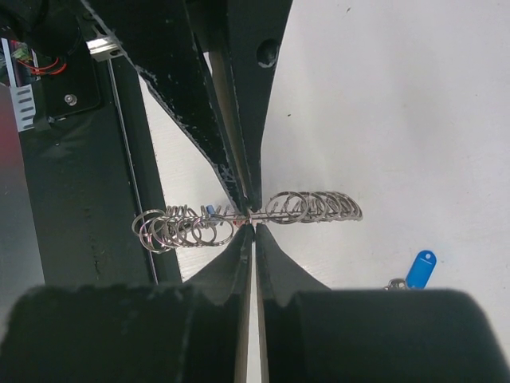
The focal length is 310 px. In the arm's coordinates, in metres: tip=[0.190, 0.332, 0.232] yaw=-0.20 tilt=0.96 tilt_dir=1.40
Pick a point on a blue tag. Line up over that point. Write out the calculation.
Blue tag: at (424, 265)
Spot straight below the gripper: (264, 225)
Gap right in the image ≈ 0.181 m
Gap up in the image ≈ -0.046 m
Image right, in the arm's axes = (cos(yaw), sin(yaw)) = (cos(-0.20), sin(-0.20)) = (0.980, -0.199)
Image up, in the arm's axes = (-sin(yaw), cos(yaw)) = (0.199, 0.980)
Move = gap right × image right + gap up × image up = 0.181 × (0.980, -0.199) + (-0.046) × (0.199, 0.980) = (0.168, -0.081) m
Goal = tip + move = (0.190, 0.332) + (0.168, -0.081) = (0.358, 0.251) m
Length of the move = √(0.168² + (-0.081)²) = 0.187 m
Lined up before the move (within 0.02 m)? 0.187 ≥ 0.02, so no
